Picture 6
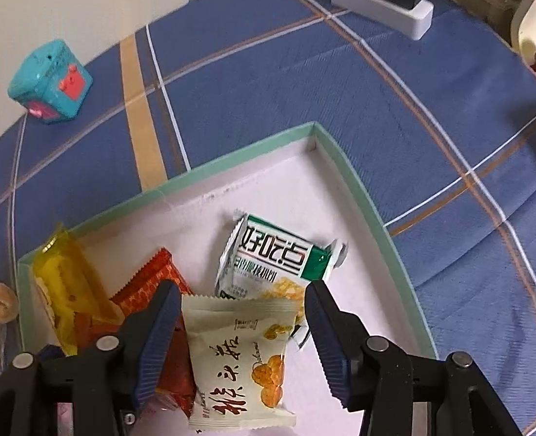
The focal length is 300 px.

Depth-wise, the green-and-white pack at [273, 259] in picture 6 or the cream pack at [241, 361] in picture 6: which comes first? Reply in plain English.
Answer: The cream pack is the nearer one.
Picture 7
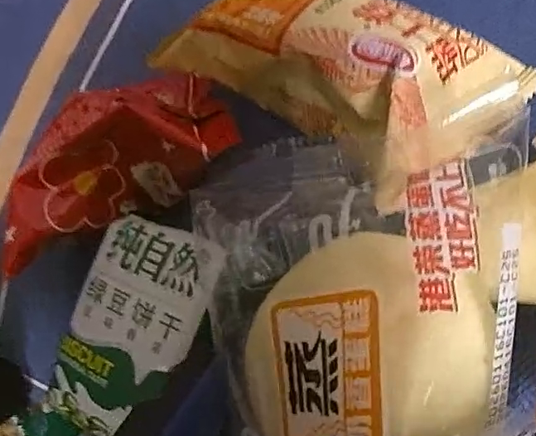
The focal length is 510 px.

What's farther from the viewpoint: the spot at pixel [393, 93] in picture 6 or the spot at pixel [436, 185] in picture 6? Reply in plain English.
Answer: Probably the spot at pixel [393, 93] in picture 6.
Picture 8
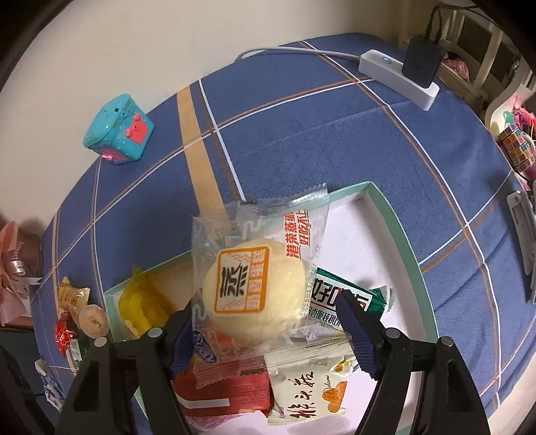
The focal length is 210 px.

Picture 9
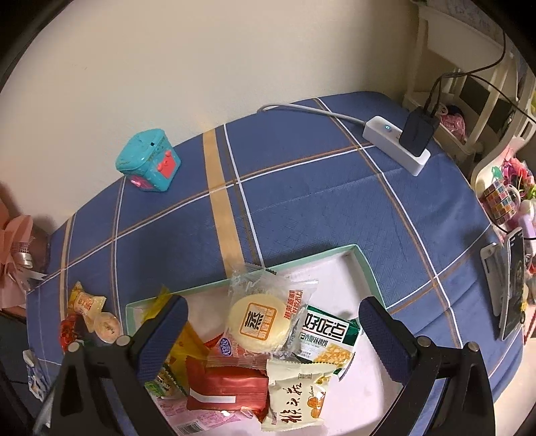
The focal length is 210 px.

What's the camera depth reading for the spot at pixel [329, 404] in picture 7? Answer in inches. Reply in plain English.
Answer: Close to 3.3in.
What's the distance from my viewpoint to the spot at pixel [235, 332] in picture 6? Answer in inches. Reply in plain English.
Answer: Looks like 6.1in.
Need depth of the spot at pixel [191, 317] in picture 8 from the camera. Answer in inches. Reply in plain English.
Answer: The camera is 3.2in from the spot at pixel [191, 317] in picture 8.
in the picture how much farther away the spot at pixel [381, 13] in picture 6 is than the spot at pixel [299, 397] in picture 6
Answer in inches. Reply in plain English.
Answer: My estimate is 3.2in.
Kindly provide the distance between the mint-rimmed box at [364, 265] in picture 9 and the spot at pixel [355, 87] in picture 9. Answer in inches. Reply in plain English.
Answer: Looks like 16.0in.
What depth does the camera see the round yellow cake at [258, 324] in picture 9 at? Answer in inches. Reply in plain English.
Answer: It's 6.3in away.
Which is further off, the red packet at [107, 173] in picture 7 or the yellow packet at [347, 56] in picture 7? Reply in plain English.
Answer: It's the red packet.
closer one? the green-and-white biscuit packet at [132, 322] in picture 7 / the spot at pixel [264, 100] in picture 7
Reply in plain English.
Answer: The green-and-white biscuit packet at [132, 322] in picture 7 sits closer.
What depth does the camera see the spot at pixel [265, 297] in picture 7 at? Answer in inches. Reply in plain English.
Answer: It's about 3.6in away.
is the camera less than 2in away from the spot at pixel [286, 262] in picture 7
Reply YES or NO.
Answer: NO
